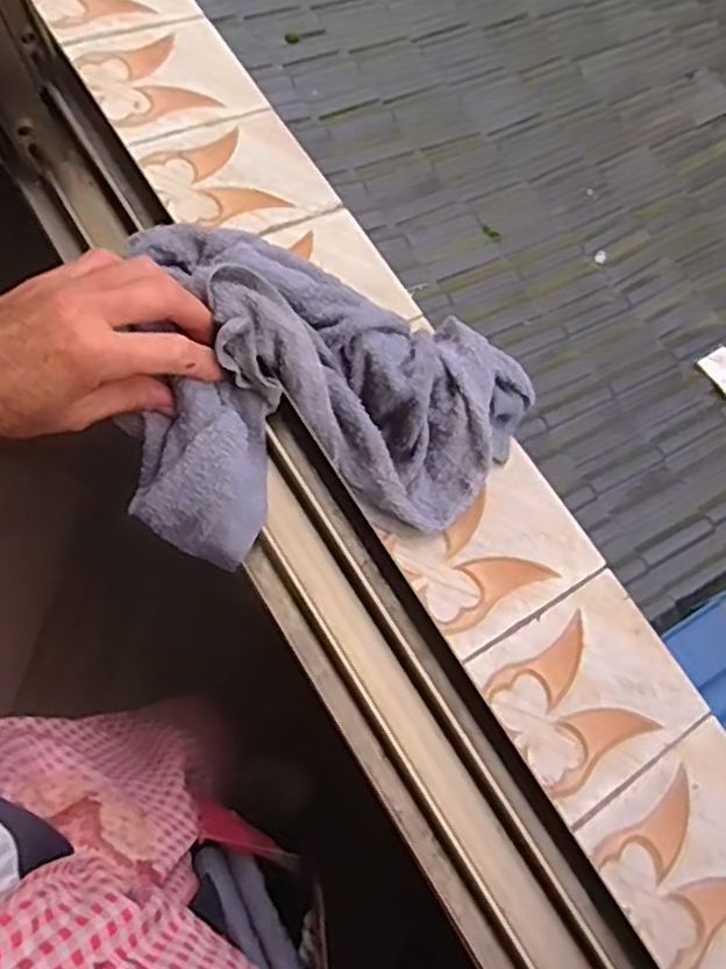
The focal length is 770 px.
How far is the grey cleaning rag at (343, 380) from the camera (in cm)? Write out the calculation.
Edges: (124, 419), (524, 416)
True size ≈ 22.1 cm
Size in pixels = √((524 - 124)² + (419 - 416)²) = 400 px
Distance = focal length · true size / size in pixels = 770 · 22.1 / 400 = 42.5 cm
